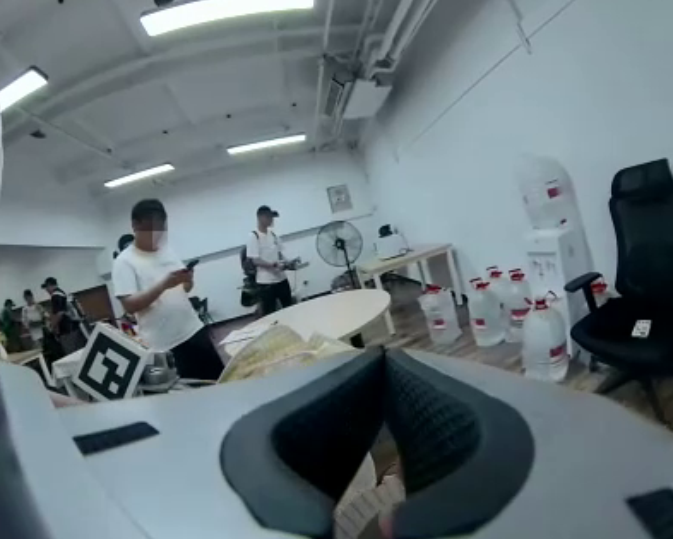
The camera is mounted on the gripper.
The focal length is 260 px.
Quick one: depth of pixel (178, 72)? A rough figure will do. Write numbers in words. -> two hundred forty-seven centimetres
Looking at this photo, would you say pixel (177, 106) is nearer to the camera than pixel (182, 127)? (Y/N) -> Y
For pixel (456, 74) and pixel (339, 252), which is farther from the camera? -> pixel (339, 252)
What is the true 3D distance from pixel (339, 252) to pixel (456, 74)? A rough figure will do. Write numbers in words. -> three hundred eighty-six centimetres
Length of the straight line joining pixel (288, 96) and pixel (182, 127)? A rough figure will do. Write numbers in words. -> two hundred six centimetres
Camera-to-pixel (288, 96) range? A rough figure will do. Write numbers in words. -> three hundred ninety-three centimetres
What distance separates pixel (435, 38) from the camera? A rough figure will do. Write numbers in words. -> two hundred nine centimetres
